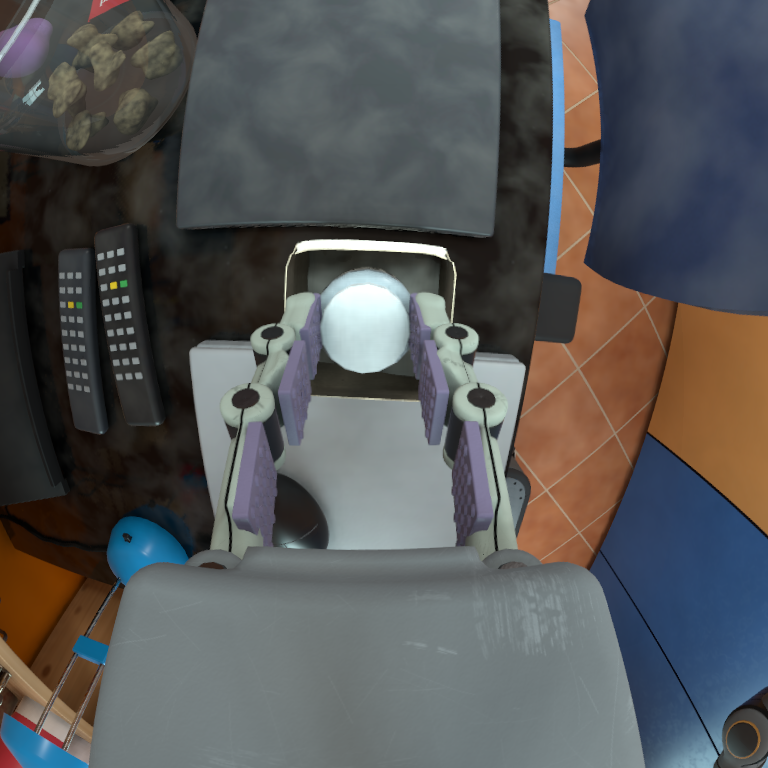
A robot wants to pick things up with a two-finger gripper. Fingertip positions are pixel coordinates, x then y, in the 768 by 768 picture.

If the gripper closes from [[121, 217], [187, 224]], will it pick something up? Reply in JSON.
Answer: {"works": false, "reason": "slips"}

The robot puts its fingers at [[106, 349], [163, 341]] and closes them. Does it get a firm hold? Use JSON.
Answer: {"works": true}

